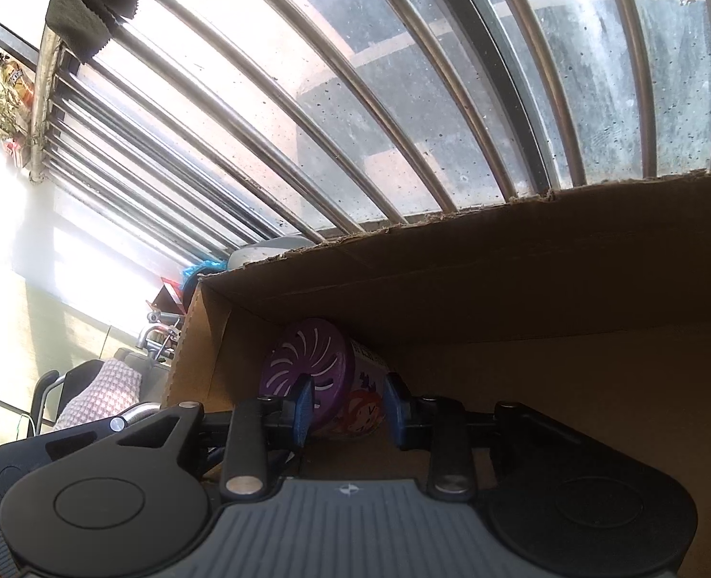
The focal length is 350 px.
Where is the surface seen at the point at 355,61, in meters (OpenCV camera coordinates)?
(0.001, -0.305, 0.409)

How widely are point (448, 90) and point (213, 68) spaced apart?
36.1 centimetres

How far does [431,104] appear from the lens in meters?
0.45

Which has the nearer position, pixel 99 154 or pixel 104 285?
pixel 99 154

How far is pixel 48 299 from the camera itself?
28.04 inches

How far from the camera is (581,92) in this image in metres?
0.36

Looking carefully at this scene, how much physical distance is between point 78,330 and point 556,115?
1153 mm

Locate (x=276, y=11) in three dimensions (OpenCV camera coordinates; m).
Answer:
(-0.094, -0.334, 0.326)

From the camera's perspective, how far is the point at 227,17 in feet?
1.19

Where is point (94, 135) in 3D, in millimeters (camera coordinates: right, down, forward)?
(-658, -395, 665)

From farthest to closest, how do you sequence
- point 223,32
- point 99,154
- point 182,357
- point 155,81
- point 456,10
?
point 99,154
point 155,81
point 223,32
point 456,10
point 182,357

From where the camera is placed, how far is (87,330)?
2.626ft

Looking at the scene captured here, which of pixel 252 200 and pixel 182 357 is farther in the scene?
pixel 252 200

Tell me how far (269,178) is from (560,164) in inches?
21.96

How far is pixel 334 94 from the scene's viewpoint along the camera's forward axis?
0.48 meters

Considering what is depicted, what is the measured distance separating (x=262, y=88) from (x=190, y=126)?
0.743 feet

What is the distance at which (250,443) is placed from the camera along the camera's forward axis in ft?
0.23

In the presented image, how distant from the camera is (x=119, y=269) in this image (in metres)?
1.21

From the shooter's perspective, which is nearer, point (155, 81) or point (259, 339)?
point (259, 339)

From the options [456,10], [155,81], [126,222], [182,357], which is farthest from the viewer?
[126,222]

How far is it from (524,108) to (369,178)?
0.31 m

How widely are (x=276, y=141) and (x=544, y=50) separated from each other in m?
0.47

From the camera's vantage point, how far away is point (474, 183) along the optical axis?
1.922ft
